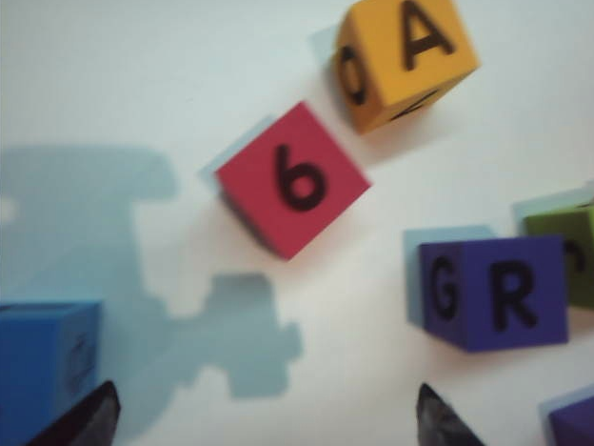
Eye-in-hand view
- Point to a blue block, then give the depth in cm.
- 44,363, 17.3 cm
